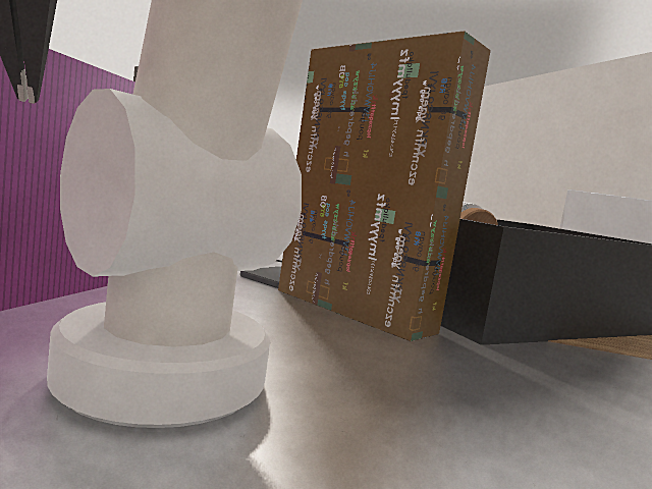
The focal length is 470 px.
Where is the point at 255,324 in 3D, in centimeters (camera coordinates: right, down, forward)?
(-4.8, 5.4, 32.0)

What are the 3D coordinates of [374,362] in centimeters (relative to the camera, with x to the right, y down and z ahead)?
(3.9, 9.5, 38.2)

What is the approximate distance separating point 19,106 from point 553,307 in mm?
674

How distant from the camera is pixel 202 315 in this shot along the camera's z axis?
266 mm

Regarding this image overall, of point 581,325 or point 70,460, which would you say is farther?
point 581,325

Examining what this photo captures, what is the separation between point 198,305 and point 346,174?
0.919ft

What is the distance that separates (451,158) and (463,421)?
24.0 cm

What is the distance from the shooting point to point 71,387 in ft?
0.787

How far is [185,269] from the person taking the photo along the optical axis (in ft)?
0.839

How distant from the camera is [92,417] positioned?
238 mm

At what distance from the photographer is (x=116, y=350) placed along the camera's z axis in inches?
9.57

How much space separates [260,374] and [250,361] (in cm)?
2.0

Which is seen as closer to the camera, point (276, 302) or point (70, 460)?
point (70, 460)

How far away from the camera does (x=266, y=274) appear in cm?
62.2

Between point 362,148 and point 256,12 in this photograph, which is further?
point 362,148

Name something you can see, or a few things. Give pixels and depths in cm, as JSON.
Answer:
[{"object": "box", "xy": [384, 177], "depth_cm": 47.2}]

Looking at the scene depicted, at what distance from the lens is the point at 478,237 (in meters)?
0.486

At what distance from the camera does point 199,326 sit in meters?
0.266
